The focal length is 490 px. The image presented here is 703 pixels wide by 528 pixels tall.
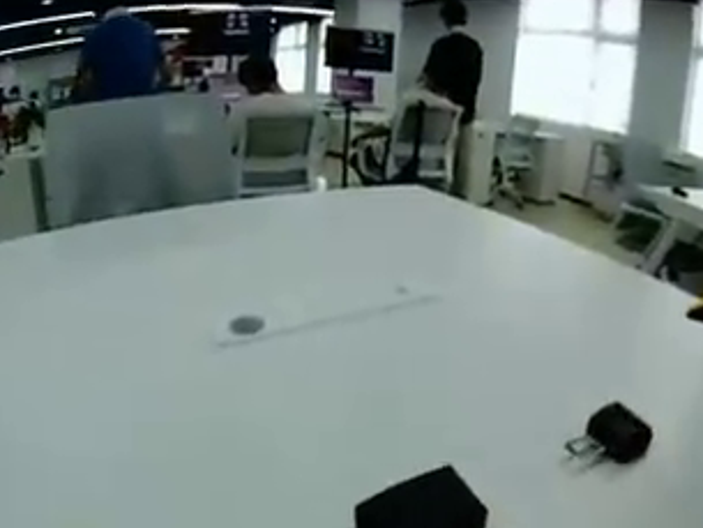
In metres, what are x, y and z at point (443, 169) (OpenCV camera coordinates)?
(0.571, -0.596, 2.976)

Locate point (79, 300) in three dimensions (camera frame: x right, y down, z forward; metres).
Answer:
(-0.360, 0.041, 0.575)

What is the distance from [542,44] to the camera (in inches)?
175.00

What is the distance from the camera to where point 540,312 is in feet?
1.93

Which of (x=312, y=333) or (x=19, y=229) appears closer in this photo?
(x=312, y=333)

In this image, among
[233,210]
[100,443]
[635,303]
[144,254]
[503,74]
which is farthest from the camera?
[503,74]

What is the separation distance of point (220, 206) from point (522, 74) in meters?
4.66

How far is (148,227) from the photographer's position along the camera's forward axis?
2.905ft

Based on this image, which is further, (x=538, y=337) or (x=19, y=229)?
(x=19, y=229)

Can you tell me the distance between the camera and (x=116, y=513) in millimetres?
270

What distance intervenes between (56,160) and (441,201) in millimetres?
895

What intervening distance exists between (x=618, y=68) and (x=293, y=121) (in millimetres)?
3146

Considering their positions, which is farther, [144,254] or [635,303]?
[144,254]

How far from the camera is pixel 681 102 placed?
3.25 metres

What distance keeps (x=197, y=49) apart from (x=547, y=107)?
10.941ft

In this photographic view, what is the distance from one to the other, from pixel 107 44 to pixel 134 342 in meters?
2.44

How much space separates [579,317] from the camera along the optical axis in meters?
0.58

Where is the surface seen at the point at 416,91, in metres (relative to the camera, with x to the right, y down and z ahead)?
(0.381, -1.044, 2.789)

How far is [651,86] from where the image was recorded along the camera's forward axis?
3.47 metres

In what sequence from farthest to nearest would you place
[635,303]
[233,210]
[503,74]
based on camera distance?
[503,74]
[233,210]
[635,303]

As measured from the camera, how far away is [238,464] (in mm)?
327

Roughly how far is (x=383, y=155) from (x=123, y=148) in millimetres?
2370

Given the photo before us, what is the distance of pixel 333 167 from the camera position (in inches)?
150.82
